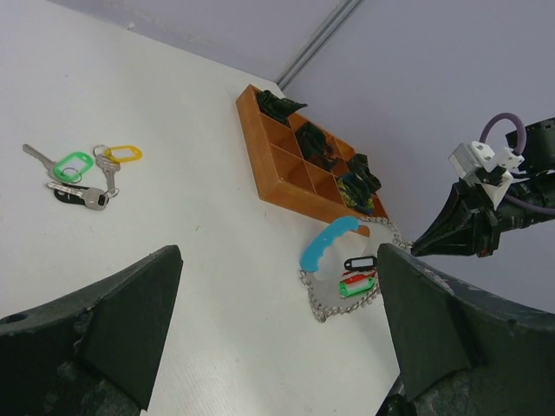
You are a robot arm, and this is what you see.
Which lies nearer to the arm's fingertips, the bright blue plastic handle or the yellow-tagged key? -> the yellow-tagged key
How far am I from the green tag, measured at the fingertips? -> around 287 mm
